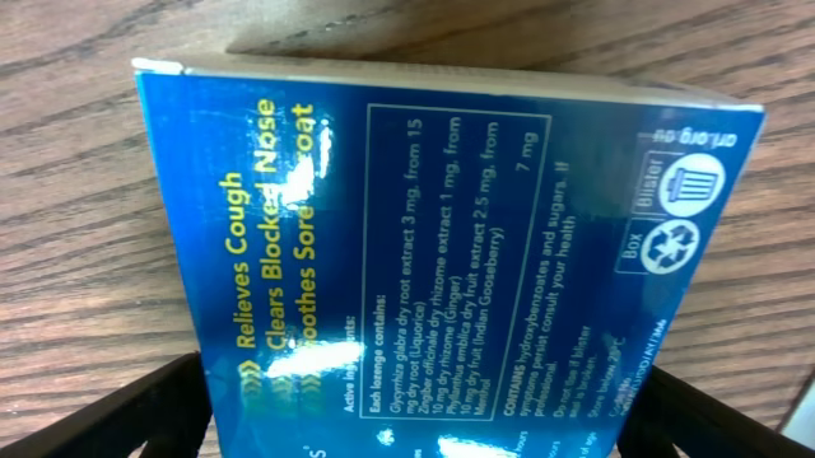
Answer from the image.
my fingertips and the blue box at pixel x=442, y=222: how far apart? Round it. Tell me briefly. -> Around 5 cm, I'd say.
